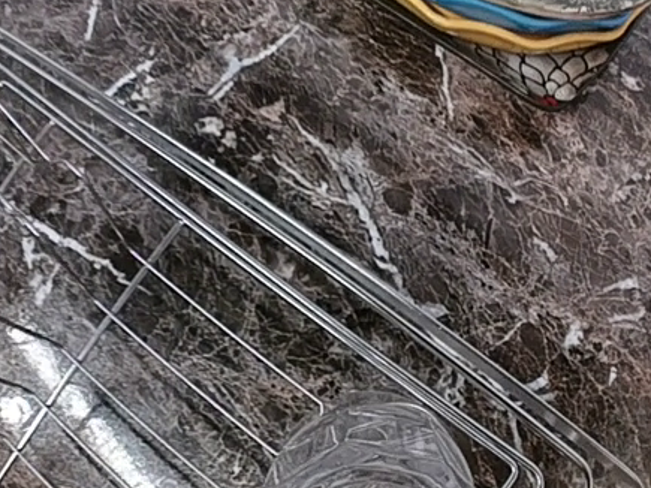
As far as I can tell, the spot at (x=258, y=427) is 235 mm from the camera.
Measured from the camera, the spot at (x=403, y=144) is 268 mm away.
In the real scene, the spot at (x=442, y=231) and the spot at (x=600, y=279) are separated by 90 mm, point to point.
